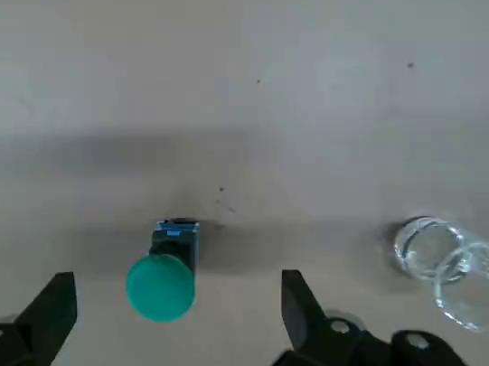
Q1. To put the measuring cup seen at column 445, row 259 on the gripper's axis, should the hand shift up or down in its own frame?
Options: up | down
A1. down

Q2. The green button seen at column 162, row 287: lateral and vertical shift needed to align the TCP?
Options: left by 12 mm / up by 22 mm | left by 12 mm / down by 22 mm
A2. left by 12 mm / down by 22 mm

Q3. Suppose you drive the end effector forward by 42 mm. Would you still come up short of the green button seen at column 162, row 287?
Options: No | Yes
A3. No

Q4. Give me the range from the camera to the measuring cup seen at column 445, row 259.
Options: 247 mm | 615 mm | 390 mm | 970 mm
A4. 247 mm

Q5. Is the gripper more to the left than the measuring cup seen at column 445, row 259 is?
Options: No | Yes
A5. Yes

